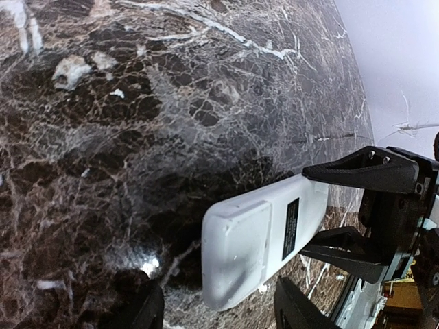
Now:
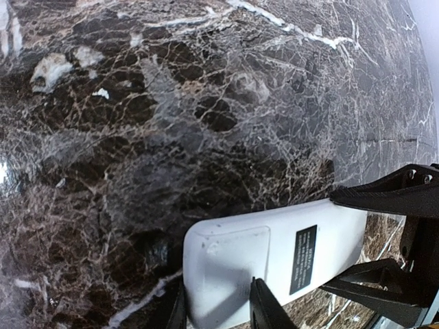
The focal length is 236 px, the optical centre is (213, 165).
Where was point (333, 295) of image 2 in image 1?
[307, 267]
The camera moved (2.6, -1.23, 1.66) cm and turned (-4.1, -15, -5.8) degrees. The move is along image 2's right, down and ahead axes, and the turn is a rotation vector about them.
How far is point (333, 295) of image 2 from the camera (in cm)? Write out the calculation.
In image 1: (307, 267)
Lens distortion: too large to triangulate
Depth ≈ 14.2 cm
